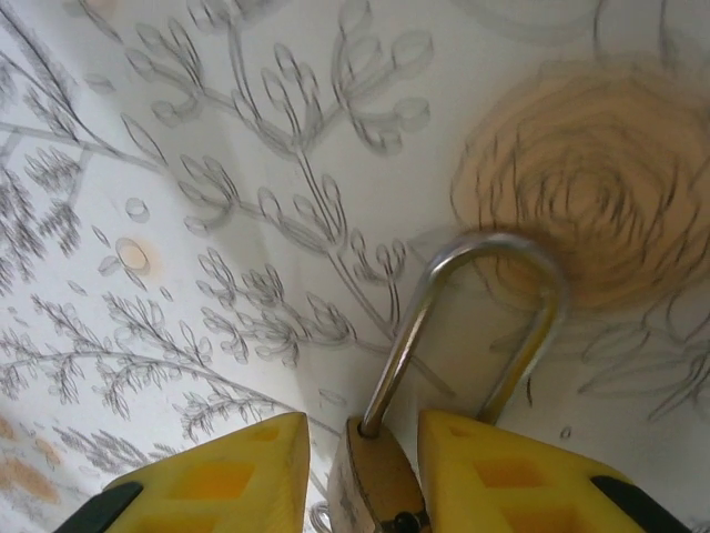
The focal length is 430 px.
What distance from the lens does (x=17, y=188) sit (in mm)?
107

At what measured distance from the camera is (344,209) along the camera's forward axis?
0.257ft

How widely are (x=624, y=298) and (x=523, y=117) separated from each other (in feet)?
0.109

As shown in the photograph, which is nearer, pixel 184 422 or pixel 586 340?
pixel 586 340

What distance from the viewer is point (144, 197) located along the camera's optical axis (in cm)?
9.4

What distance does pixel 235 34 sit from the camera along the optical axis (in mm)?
70

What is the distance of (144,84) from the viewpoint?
0.264 feet

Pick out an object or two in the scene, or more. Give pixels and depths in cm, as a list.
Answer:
- padlock (391, 483): 8.3 cm
- silvery shackle (488, 283): 7.5 cm

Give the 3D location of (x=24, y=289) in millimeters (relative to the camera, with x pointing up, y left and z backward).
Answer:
(-7, 99, -127)

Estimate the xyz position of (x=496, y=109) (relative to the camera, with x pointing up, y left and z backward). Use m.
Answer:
(0.023, -0.020, -0.062)

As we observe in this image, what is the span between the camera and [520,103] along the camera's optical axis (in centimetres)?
6.1

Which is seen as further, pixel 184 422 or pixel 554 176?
pixel 184 422

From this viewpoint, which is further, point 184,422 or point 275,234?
point 184,422

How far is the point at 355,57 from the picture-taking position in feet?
0.215

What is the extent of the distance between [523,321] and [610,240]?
0.020 m

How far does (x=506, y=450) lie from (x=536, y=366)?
0.017m

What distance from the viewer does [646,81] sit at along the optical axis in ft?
0.180

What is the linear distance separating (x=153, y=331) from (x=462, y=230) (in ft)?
0.285
